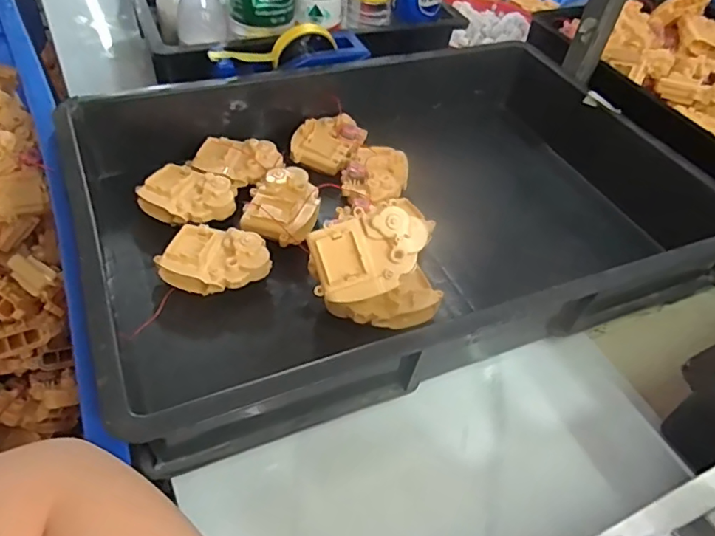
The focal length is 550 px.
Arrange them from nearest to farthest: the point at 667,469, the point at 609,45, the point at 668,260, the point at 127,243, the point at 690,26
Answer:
1. the point at 667,469
2. the point at 668,260
3. the point at 127,243
4. the point at 609,45
5. the point at 690,26

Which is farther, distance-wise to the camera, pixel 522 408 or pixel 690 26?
pixel 690 26

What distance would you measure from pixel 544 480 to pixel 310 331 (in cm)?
23.3

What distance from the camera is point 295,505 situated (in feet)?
1.337

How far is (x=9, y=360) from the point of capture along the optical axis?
57.6 centimetres

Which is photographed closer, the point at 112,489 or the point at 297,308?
the point at 112,489

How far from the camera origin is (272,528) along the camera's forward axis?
1.300 feet

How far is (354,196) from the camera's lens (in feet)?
1.984

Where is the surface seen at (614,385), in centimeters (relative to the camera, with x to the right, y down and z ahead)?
(23.4, 10.7, 50.5)

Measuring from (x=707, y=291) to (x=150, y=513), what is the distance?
0.604 m

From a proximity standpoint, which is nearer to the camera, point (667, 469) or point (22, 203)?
point (667, 469)

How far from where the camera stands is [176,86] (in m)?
0.627

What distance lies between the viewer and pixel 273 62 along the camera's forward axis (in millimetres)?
674

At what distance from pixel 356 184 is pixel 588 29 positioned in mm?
350

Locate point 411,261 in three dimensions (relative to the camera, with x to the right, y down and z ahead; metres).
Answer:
(0.046, -0.005, 0.468)

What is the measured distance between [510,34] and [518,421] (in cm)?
74.1

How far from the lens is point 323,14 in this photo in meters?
0.730

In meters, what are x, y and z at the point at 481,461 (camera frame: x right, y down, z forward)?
(0.100, 0.158, 0.449)

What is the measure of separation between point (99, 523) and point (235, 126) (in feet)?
1.718

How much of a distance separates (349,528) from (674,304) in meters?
0.423

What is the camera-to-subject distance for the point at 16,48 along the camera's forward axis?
676 mm

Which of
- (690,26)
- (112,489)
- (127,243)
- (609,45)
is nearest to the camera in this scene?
(112,489)

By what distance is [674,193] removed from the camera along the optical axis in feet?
2.471
